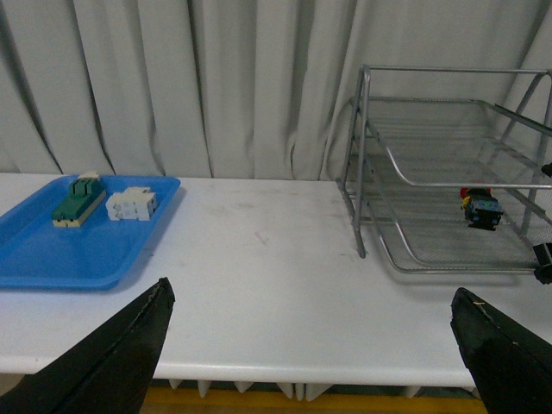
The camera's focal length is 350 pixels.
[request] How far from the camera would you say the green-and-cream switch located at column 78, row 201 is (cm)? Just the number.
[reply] 60.7
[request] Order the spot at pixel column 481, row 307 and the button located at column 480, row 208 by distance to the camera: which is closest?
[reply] spot at pixel column 481, row 307
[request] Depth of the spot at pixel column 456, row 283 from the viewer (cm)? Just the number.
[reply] 49.3
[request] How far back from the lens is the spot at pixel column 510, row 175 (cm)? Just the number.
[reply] 60.2
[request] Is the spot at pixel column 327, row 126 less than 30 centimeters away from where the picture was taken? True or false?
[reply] False
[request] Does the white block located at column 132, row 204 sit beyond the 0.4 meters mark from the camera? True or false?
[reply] True
